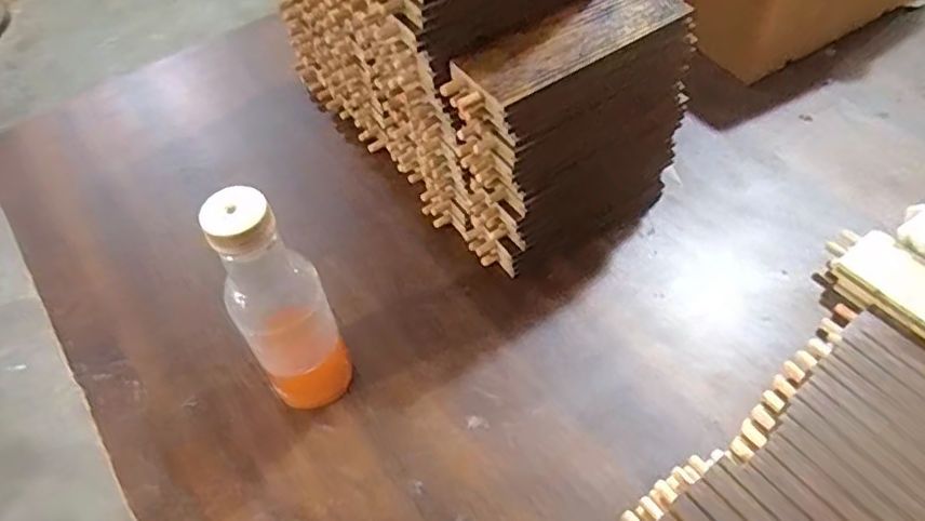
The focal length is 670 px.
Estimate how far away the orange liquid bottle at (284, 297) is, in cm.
46.5
